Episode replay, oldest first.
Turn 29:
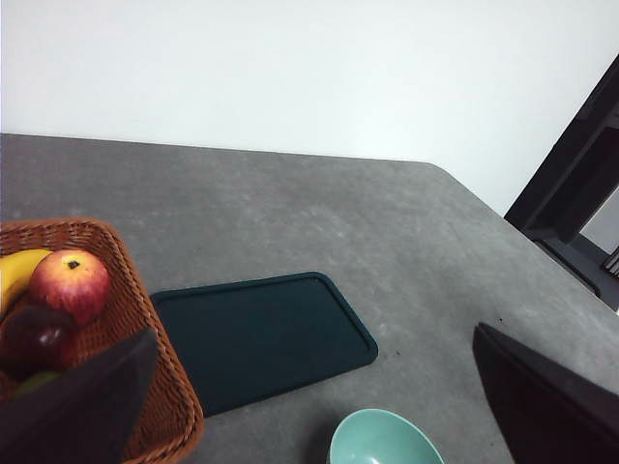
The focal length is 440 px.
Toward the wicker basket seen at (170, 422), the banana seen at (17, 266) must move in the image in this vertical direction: down.
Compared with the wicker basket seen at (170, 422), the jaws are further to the right in the image.
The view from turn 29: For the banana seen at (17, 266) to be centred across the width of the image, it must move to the right.
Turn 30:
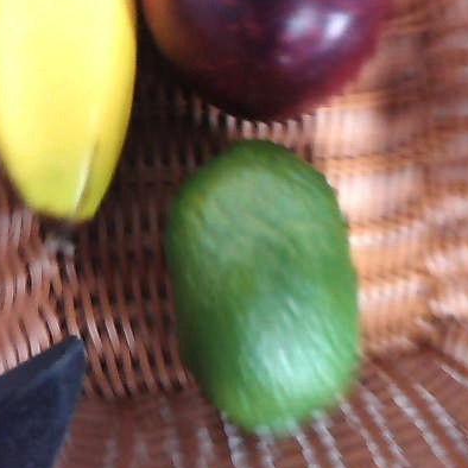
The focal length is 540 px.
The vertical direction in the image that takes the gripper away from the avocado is down.
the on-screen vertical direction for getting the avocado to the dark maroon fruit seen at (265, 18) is up
